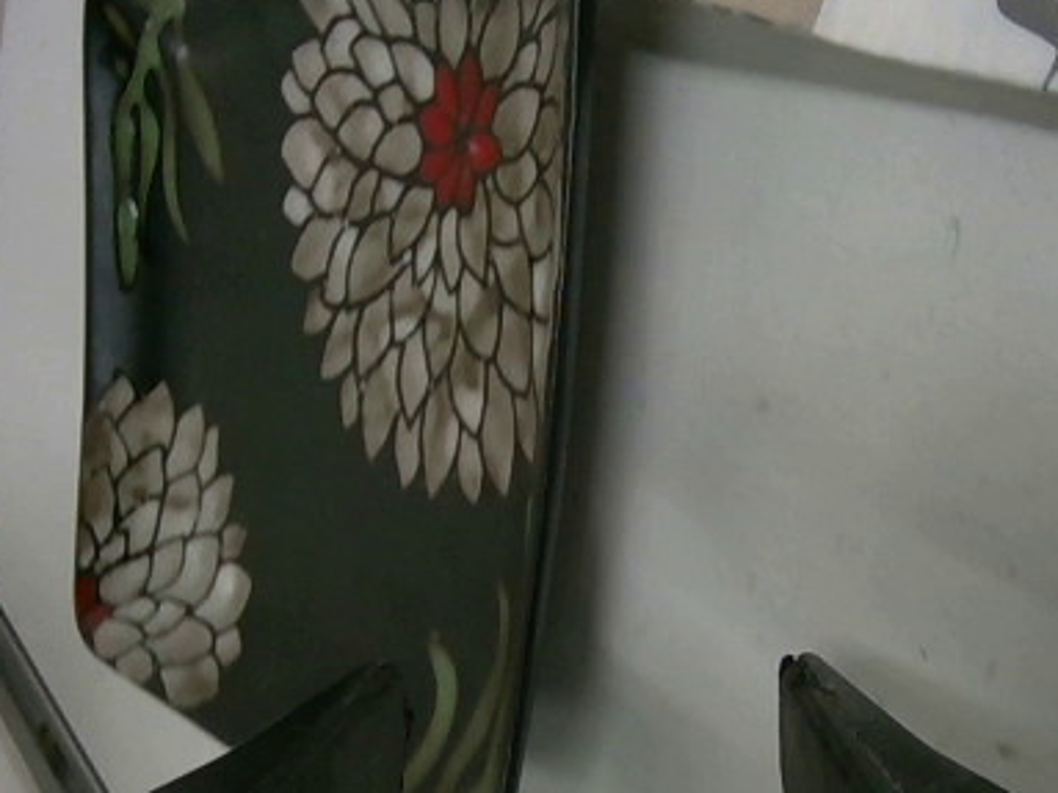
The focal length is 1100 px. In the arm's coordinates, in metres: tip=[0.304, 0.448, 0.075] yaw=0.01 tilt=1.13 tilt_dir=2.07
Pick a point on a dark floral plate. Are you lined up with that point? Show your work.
Dark floral plate: at (332, 111)
Where the gripper would land if it went straight down: (772, 666)
Error right in the picture ~ -0.103 m
Error up in the picture ~ 0.119 m
Picture right, in the arm's axes = (cos(yaw), sin(yaw)) = (cos(0.01), sin(0.01)) = (1.000, 0.010)
Picture up, in the arm's axes = (-sin(yaw), cos(yaw)) = (-0.010, 1.000)
Move = error right * picture right + error up * picture up = -0.103 * (1.000, 0.010) + 0.119 * (-0.010, 1.000) = (-0.104, 0.118) m
Target = tip + move = (0.304, 0.448) + (-0.104, 0.118) = (0.200, 0.566) m
Length of the move = sqrt((-0.104)**2 + 0.118**2) = 0.157 m
Lined up (within 0.02 m)? 0.157 >= 0.02, so no
